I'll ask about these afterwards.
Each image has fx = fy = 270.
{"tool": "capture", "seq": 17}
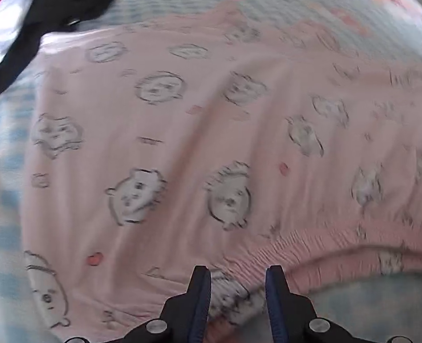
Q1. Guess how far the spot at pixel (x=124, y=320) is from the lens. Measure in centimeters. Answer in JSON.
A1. {"value_cm": 11.0}

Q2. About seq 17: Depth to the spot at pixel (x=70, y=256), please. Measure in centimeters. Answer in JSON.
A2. {"value_cm": 12.3}

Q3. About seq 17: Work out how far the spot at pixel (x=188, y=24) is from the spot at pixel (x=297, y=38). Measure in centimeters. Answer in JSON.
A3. {"value_cm": 14.8}

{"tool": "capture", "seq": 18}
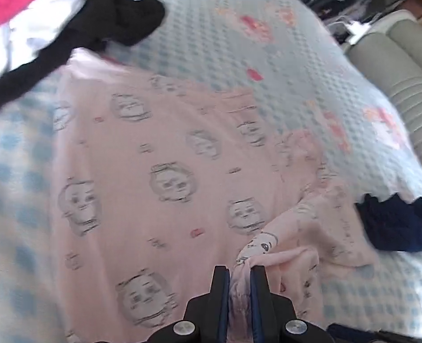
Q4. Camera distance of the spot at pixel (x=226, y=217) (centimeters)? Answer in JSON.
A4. {"value_cm": 25.5}

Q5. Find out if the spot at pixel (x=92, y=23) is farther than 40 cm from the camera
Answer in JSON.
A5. {"value": false}

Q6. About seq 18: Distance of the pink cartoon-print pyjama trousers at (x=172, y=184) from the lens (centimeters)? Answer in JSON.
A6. {"value_cm": 24.4}

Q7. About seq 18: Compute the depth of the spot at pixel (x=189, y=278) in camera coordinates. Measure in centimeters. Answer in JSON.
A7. {"value_cm": 19.7}

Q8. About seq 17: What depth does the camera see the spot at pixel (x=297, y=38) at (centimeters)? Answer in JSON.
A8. {"value_cm": 34.1}

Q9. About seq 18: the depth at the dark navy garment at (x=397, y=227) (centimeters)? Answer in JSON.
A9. {"value_cm": 41.9}

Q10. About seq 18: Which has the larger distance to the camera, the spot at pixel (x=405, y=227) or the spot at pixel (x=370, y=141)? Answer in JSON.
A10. {"value": "spot at pixel (x=370, y=141)"}

